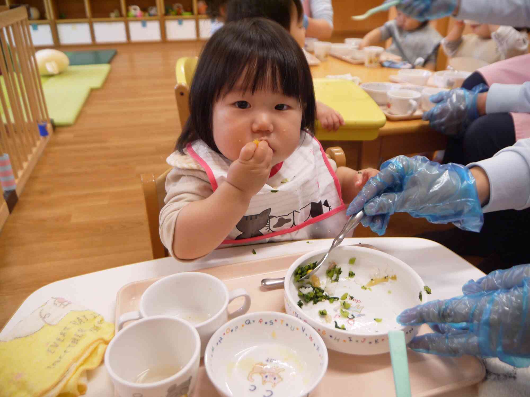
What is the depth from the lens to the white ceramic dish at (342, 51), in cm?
217.4
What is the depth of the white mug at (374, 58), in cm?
197.6
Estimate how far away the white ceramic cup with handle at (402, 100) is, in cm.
132.1
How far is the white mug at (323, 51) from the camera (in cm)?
208.4
